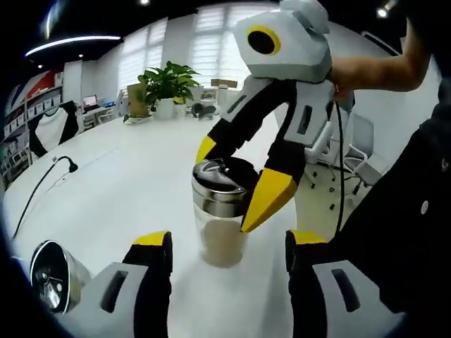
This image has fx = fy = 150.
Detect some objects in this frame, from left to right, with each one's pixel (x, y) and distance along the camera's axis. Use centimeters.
office chair: [114, 113], 186.3 cm
green potted plant: [163, 86], 67.9 cm
cardboard box: [214, 82], 156.1 cm

